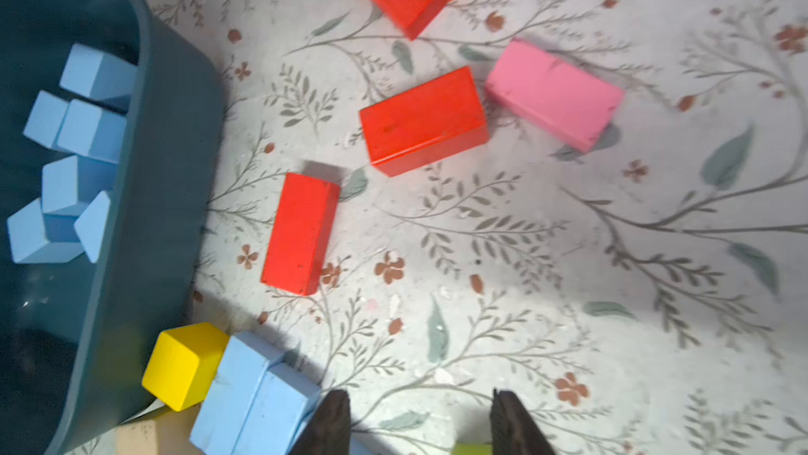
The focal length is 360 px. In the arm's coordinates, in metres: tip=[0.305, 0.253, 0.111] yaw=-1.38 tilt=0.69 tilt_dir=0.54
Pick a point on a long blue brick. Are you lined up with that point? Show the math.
Long blue brick: pixel (286, 396)
Spot straight below the gripper: (473, 346)
Error right in the picture ≈ -0.098 m
Error up in the picture ≈ -0.026 m
Picture right, in the arm's axes = (cos(yaw), sin(yaw)) = (cos(-1.38), sin(-1.38)) = (0.190, -0.982)
Picture up, in the arm's axes = (-sin(yaw), cos(yaw)) = (0.982, 0.190)
Move = error right × picture right + error up × picture up = -0.098 × (0.190, -0.982) + (-0.026) × (0.982, 0.190) = (-0.044, 0.091) m
New position = tip + move = (0.305, 0.253) + (-0.044, 0.091) = (0.261, 0.344) m
Length of the move = √((-0.044)² + 0.091²) = 0.101 m
Lined up (within 0.02 m)? 0.101 ≥ 0.02, so no
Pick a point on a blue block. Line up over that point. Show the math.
Blue block: pixel (250, 356)
Spot straight below the gripper: (473, 346)
Error right in the picture ≈ -0.121 m
Error up in the picture ≈ -0.008 m
Picture right, in the arm's axes = (cos(yaw), sin(yaw)) = (cos(-1.38), sin(-1.38)) = (0.190, -0.982)
Picture up, in the arm's axes = (-sin(yaw), cos(yaw)) = (0.982, 0.190)
Move = error right × picture right + error up × picture up = -0.121 × (0.190, -0.982) + (-0.008) × (0.982, 0.190) = (-0.031, 0.117) m
New position = tip + move = (0.305, 0.253) + (-0.031, 0.117) = (0.274, 0.370) m
Length of the move = √((-0.031)² + 0.117²) = 0.121 m
Lined up to begin with (within 0.02 m)? 0.121 ≥ 0.02, so no
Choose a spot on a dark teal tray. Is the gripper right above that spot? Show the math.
Dark teal tray: pixel (31, 342)
Spot straight below the gripper: (473, 346)
Error right in the picture ≈ -0.308 m
Error up in the picture ≈ -0.012 m
Picture right, in the arm's axes = (cos(yaw), sin(yaw)) = (cos(-1.38), sin(-1.38)) = (0.190, -0.982)
Picture up, in the arm's axes = (-sin(yaw), cos(yaw)) = (0.982, 0.190)
Move = error right × picture right + error up × picture up = -0.308 × (0.190, -0.982) + (-0.012) × (0.982, 0.190) = (-0.070, 0.300) m
New position = tip + move = (0.305, 0.253) + (-0.070, 0.300) = (0.235, 0.553) m
Length of the move = √((-0.070)² + 0.300²) = 0.308 m
Lined up (within 0.02 m)? 0.308 ≥ 0.02, so no
